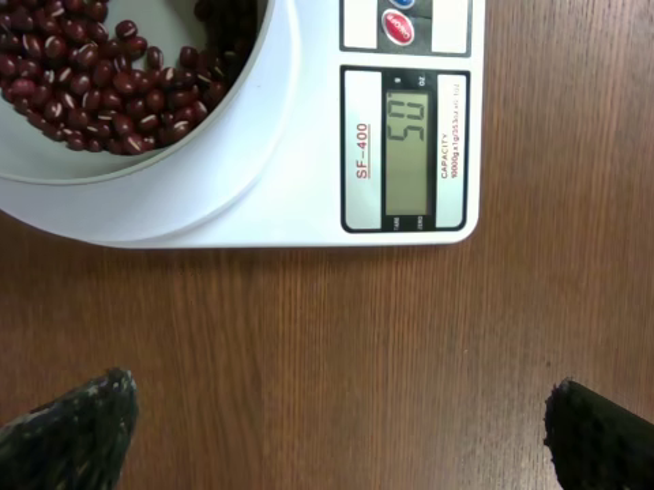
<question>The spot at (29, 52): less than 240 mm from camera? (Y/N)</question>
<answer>Y</answer>
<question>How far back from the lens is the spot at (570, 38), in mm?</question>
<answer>200</answer>
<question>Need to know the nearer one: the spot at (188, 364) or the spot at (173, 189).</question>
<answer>spot at (173, 189)</answer>
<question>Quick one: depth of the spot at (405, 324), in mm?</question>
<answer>216</answer>
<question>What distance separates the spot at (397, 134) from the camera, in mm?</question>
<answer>186</answer>
